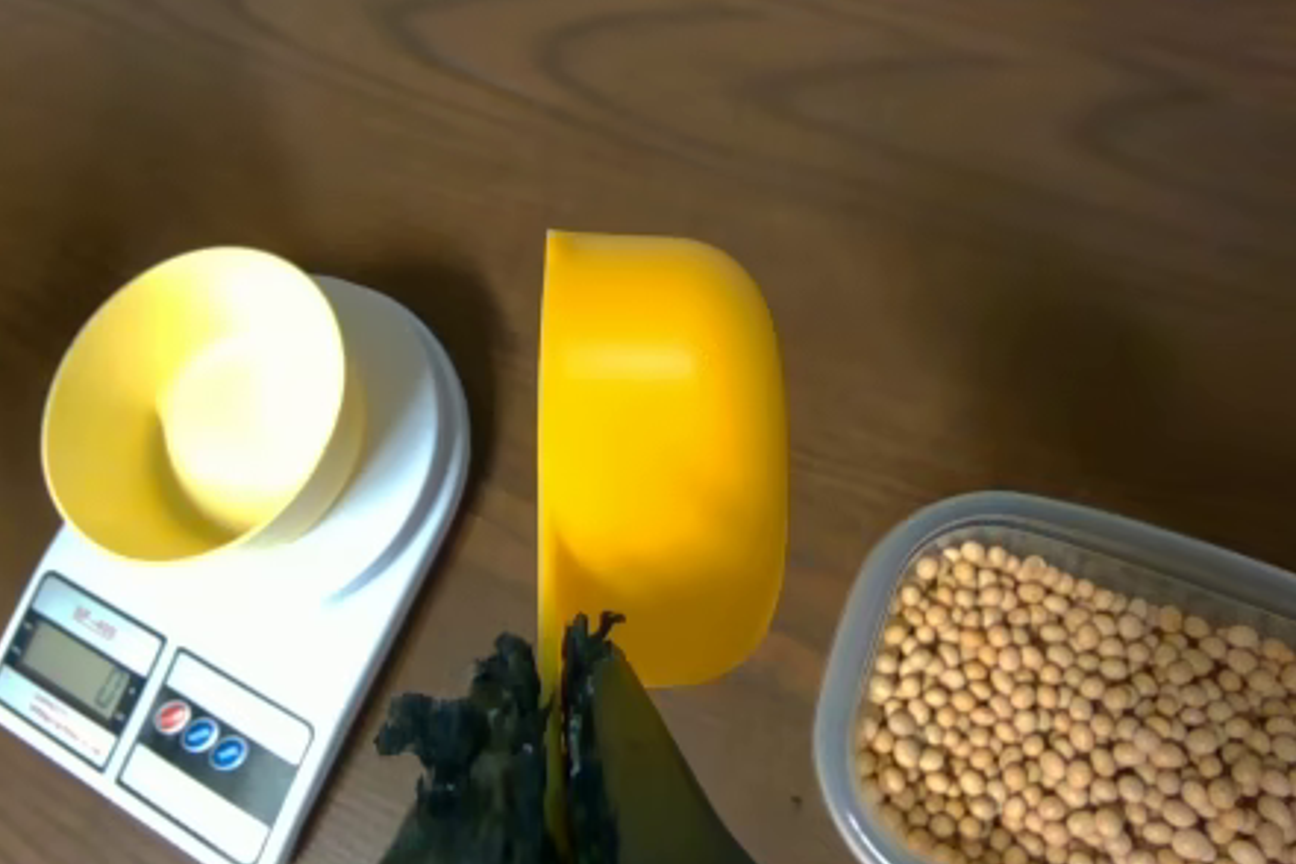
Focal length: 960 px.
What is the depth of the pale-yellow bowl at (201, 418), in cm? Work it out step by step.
Actual size ≈ 10.9 cm
Edge pixels: (169, 259), (223, 545)
Size in pixels = sqrt((223 - 169)^2 + (545 - 259)^2) = 291 px
Distance from the camera = focal length * actual size / size in pixels = 960 * 10.9 / 291 = 36.0 cm
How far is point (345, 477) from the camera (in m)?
0.347
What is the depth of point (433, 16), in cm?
49.1
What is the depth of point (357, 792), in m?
0.353
